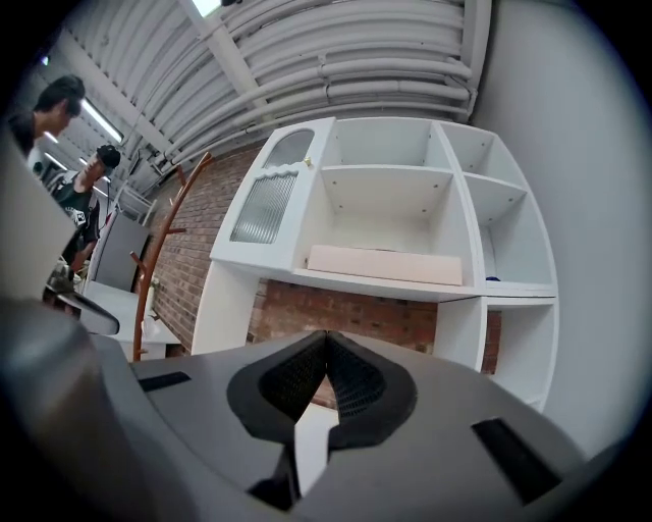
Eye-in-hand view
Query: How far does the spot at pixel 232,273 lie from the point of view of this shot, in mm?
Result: 495 mm
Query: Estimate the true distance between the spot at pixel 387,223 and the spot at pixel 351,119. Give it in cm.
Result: 44.8 cm
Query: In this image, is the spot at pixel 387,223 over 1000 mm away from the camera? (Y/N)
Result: N
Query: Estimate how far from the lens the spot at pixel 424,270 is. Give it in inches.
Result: 10.6 in
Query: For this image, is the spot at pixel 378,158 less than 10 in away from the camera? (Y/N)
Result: N
